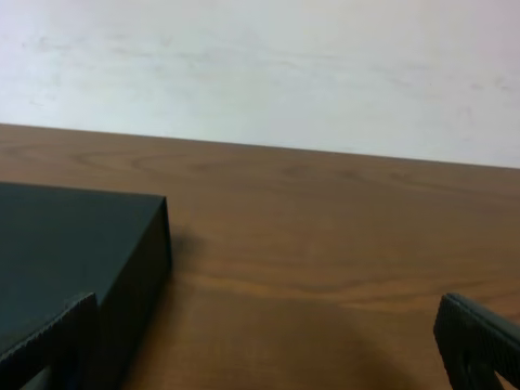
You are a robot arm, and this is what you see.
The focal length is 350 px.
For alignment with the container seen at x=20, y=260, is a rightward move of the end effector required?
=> no
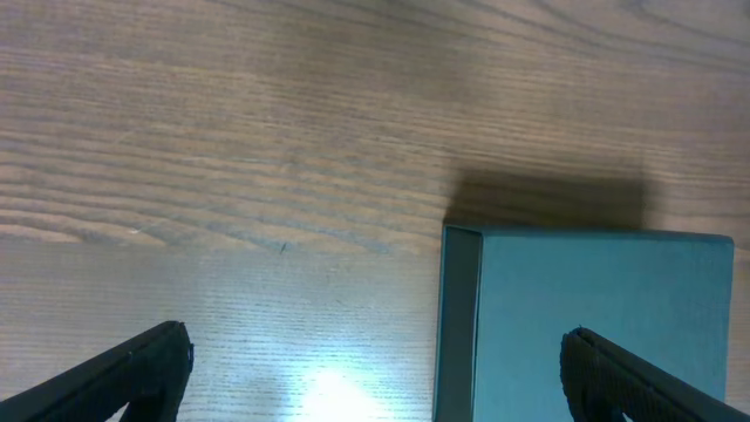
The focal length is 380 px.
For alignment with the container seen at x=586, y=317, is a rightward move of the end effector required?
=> yes
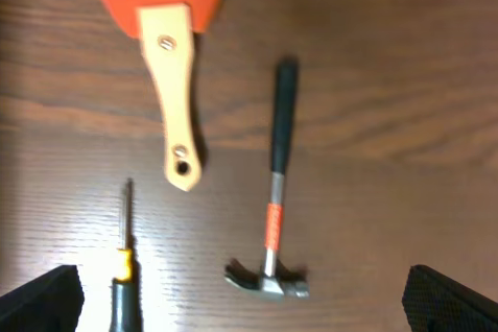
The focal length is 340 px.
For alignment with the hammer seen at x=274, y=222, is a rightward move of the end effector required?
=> yes
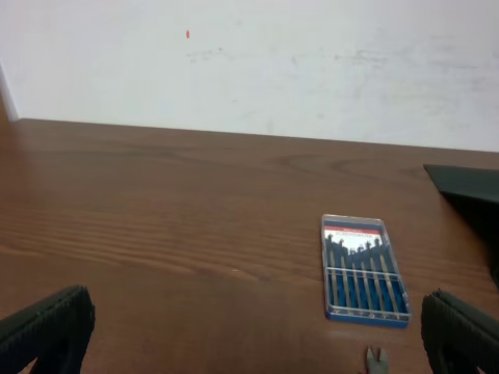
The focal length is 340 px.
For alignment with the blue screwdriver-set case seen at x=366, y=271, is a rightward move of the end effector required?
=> yes
